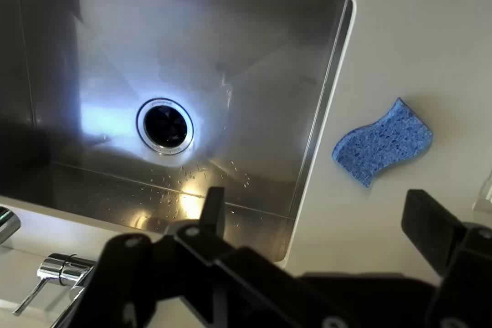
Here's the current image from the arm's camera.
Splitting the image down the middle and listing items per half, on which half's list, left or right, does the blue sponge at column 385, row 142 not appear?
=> left
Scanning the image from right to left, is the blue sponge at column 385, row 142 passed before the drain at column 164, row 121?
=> yes
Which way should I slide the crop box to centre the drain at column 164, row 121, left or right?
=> left
